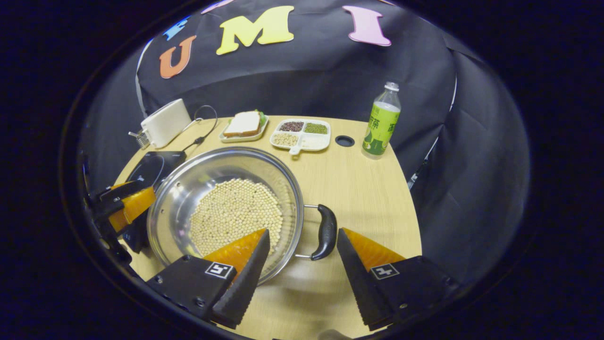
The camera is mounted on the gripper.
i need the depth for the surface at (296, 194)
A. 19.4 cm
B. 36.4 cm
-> A
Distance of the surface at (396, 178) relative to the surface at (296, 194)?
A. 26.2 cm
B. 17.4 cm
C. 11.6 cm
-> A
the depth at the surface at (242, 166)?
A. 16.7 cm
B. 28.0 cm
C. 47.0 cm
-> B
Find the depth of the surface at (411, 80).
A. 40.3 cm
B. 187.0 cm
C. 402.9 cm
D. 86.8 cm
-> A
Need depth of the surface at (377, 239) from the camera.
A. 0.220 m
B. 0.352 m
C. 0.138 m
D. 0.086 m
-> A
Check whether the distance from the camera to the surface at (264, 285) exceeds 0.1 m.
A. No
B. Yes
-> B
